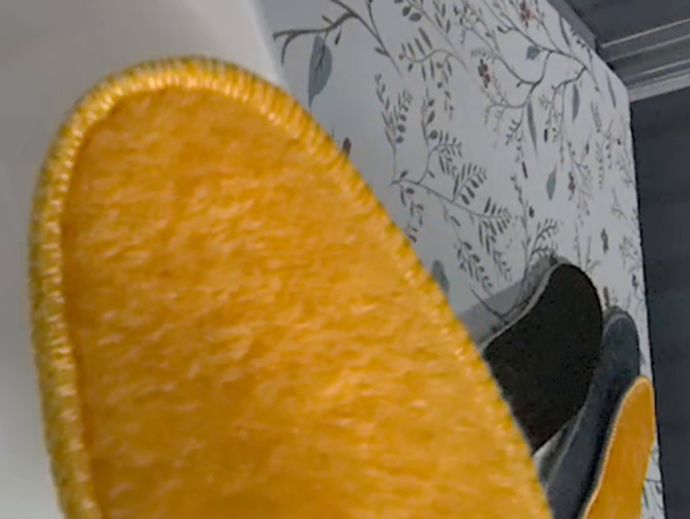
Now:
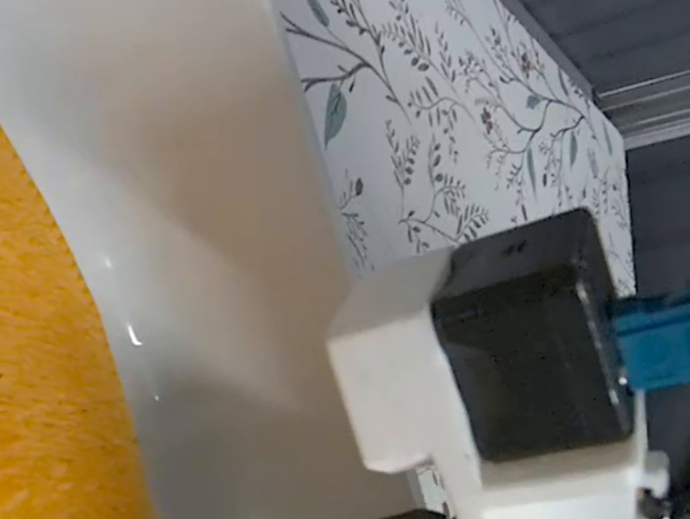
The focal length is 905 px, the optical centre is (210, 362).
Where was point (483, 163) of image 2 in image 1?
[481, 119]
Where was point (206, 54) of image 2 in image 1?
out of view
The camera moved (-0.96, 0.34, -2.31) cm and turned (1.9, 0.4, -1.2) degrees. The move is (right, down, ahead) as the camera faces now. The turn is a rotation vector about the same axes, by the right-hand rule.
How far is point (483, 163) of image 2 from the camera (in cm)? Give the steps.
Match in image 1: (481, 119)
Lens distortion: small, but non-square pixels can throw off triangulation
Depth ≈ 51.6 cm
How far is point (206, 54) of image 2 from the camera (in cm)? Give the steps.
Match in image 1: out of view, so can't triangulate
Depth ≈ 21.9 cm
